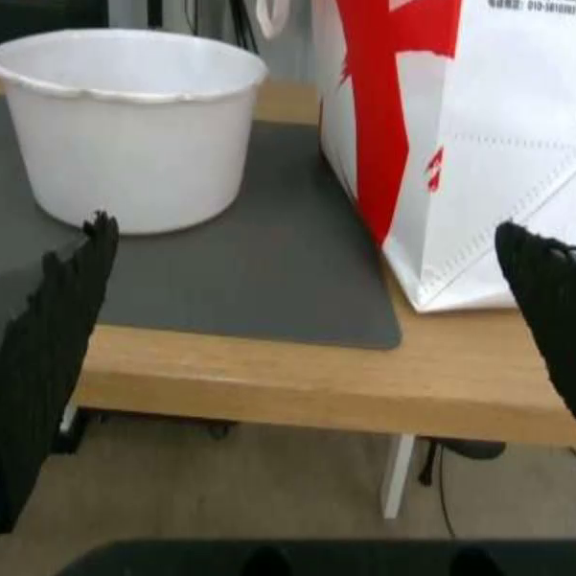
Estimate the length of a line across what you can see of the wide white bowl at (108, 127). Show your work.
True size ≈ 18.3 cm
Edge pixels: (11, 115), (246, 146)
Size in pixels = sqrt((246 - 11)^2 + (146 - 115)^2) = 237 px
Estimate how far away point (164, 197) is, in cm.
36.2
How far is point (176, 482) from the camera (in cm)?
119.8
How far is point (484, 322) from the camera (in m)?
0.328
